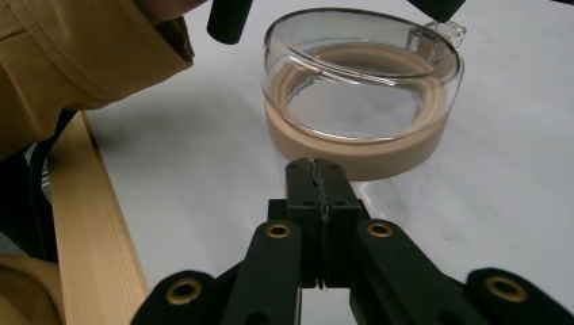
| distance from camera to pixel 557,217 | 176 mm |
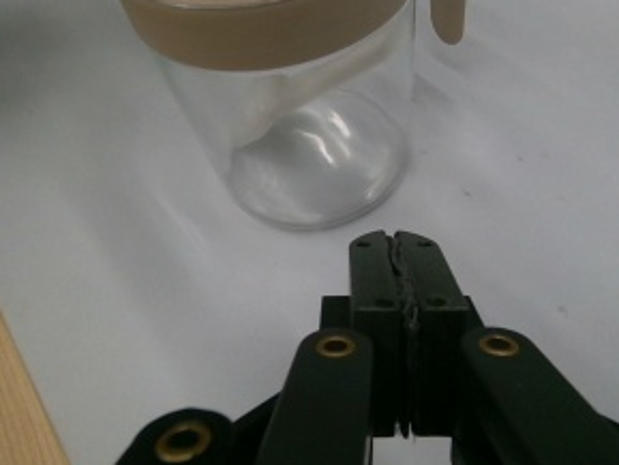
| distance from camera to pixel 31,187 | 206 mm |
